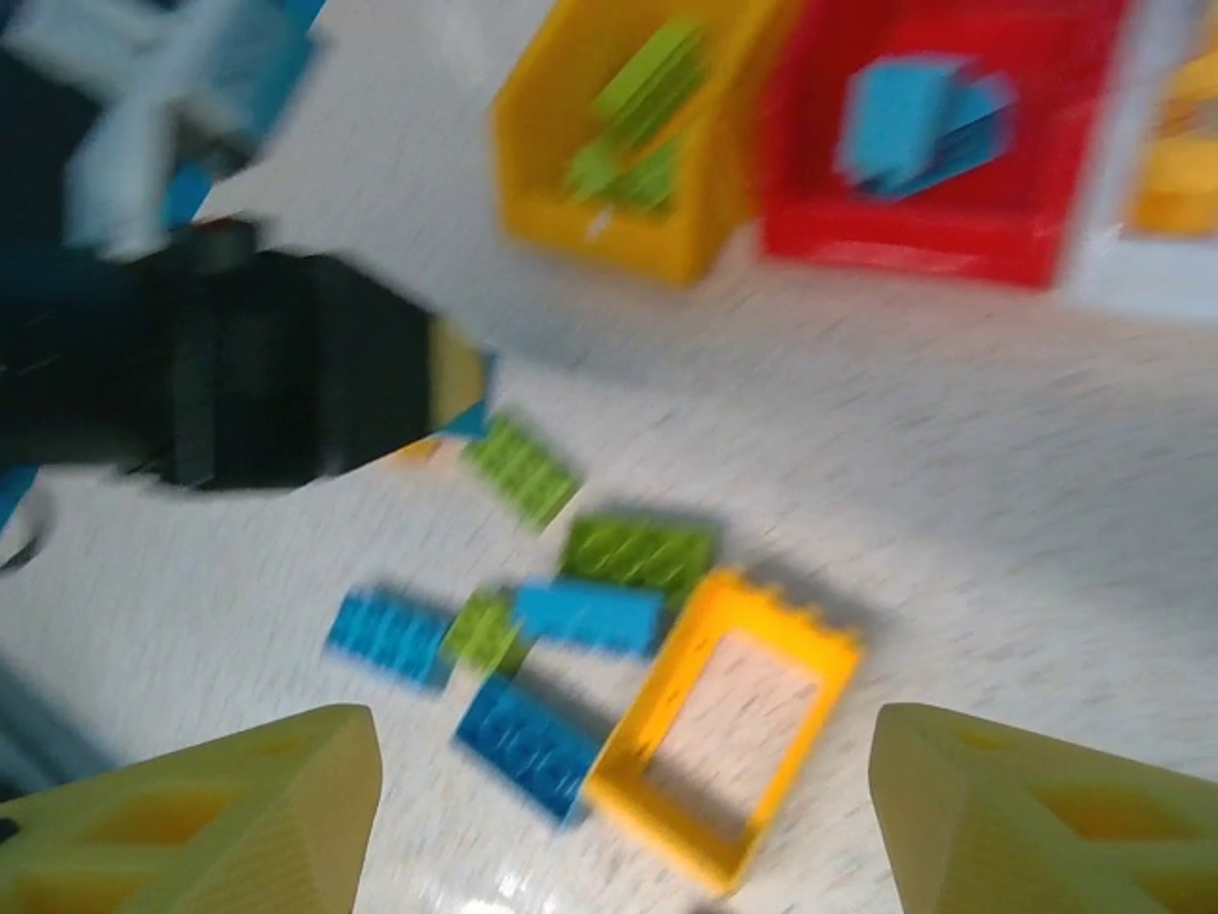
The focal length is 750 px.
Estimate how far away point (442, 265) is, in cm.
45.4
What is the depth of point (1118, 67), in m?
0.248
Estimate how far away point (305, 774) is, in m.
0.073
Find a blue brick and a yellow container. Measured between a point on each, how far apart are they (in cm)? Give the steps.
Blue brick: at (522, 737), depth ≈ 30.5 cm
Yellow container: at (585, 42), depth ≈ 38.7 cm
Difference in the image plane ≈ 33.4 cm
Depth difference = 38.7 − 30.5 = 8.2 cm
Distance = √(difference in the image plane² + depth difference²) = √(33.4² + 8.2²) = 34.4 cm
